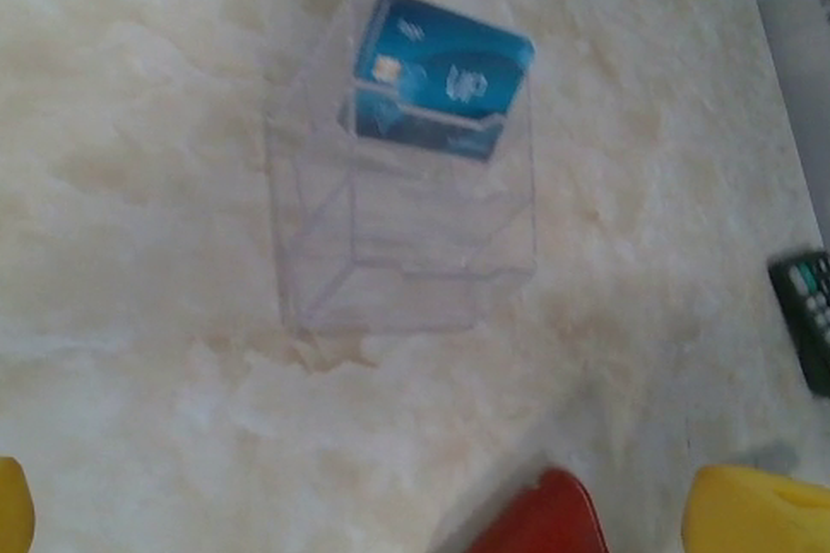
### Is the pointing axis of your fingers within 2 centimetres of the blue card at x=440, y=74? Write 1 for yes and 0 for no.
0

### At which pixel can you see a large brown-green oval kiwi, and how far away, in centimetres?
I can't see the large brown-green oval kiwi here.

